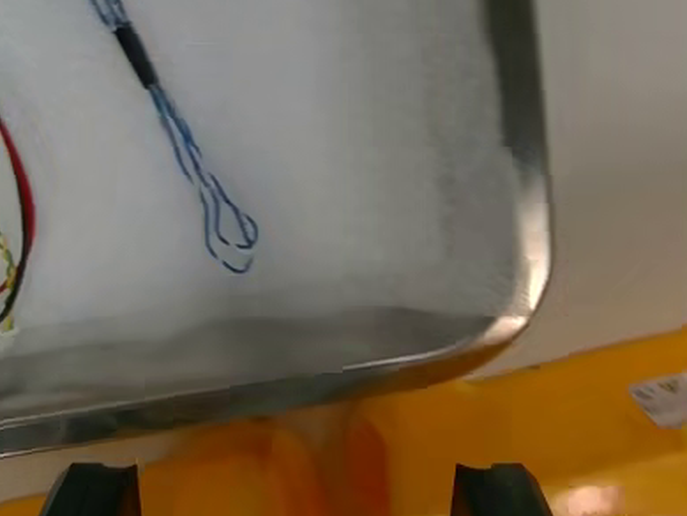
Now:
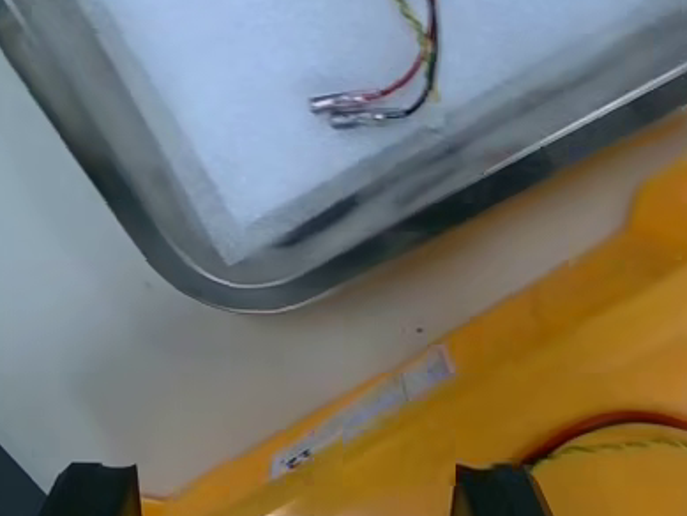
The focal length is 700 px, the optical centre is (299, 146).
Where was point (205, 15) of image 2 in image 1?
out of view
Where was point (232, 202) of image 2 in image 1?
out of view
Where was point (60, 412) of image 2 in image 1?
out of view
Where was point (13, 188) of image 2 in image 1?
out of view
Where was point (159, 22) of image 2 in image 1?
out of view
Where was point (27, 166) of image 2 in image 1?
out of view
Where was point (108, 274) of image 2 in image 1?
out of view
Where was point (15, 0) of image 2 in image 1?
out of view
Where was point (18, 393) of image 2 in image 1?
out of view
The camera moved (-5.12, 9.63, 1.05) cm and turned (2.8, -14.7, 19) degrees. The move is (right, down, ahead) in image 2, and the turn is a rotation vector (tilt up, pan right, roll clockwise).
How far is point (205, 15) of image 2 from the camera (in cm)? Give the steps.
Same point in image 1: out of view, so can't triangulate
Estimated depth ≈ 21.9 cm
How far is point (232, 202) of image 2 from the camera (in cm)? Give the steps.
Same point in image 1: out of view, so can't triangulate
Estimated depth ≈ 23.3 cm
